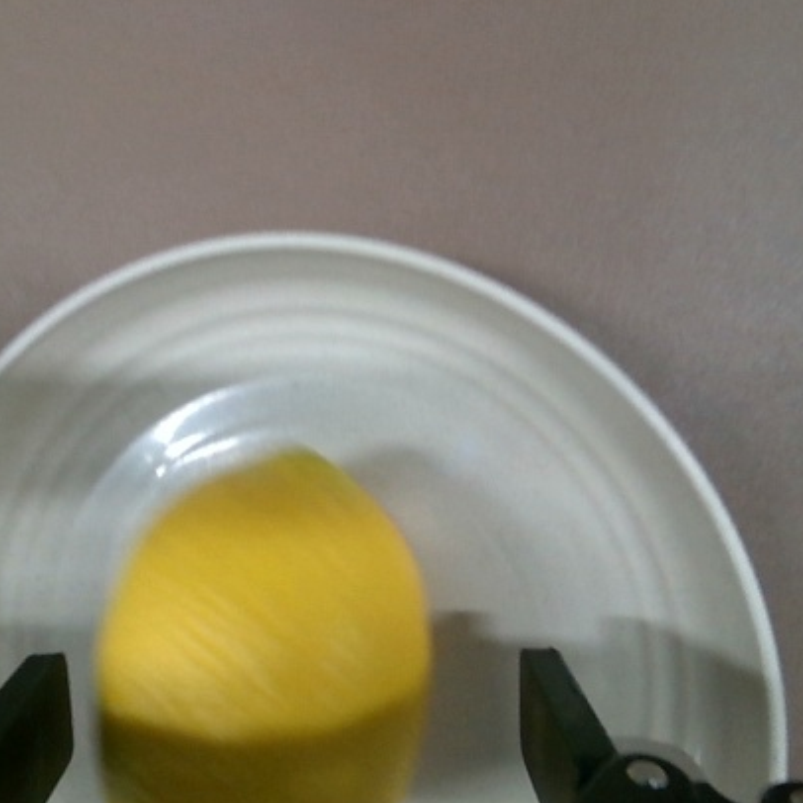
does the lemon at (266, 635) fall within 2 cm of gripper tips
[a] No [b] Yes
a
